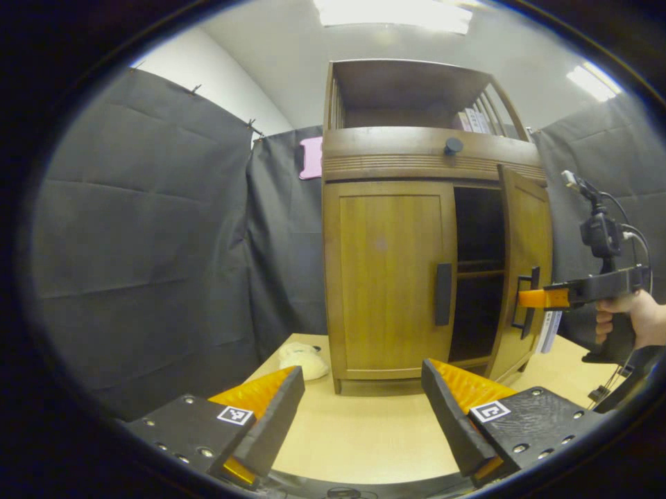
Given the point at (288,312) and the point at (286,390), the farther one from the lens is the point at (288,312).
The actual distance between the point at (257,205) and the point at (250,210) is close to 0.040 m.
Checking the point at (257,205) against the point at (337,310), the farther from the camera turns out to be the point at (257,205).
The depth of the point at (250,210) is 0.918 m.
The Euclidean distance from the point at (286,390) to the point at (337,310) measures 0.323 m.
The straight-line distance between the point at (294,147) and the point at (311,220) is 0.402 m.
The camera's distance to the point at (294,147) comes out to 0.907 m.
